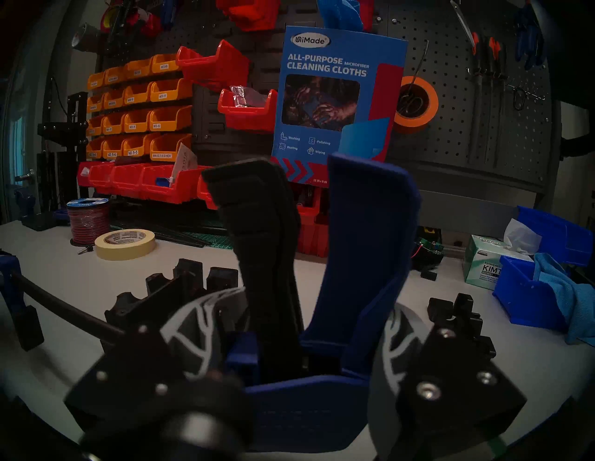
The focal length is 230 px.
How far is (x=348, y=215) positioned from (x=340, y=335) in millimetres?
55

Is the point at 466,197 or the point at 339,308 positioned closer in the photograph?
the point at 339,308

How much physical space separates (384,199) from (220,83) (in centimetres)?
52.1

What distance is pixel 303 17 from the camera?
0.464 m

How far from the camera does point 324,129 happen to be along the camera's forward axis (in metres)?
0.336

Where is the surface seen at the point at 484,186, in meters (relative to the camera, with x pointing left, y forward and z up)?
(-0.463, 0.485, 0.101)

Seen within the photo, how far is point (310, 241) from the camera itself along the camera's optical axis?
47.5cm

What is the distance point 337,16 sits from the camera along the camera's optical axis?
0.981 ft

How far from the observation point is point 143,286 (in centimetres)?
31.5

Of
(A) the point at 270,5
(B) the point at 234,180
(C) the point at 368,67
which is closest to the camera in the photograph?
(B) the point at 234,180

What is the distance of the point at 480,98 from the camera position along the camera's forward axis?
1.339 ft

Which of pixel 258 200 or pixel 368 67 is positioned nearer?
pixel 258 200

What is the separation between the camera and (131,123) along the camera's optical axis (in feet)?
1.827

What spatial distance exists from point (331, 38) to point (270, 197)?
1.129 ft

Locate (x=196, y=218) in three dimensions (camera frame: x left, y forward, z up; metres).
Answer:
(0.277, 0.638, 0.029)

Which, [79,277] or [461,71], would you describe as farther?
[461,71]

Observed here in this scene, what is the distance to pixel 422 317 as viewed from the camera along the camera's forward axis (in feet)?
0.985

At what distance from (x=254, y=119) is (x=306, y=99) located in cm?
12.4

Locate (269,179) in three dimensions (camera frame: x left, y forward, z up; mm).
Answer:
(8, 77, 17)

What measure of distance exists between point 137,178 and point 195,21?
467 millimetres

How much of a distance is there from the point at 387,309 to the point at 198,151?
0.667m

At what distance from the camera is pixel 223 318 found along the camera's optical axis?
99 millimetres

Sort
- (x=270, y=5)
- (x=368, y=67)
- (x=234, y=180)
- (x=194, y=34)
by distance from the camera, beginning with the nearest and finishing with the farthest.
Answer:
1. (x=234, y=180)
2. (x=368, y=67)
3. (x=270, y=5)
4. (x=194, y=34)
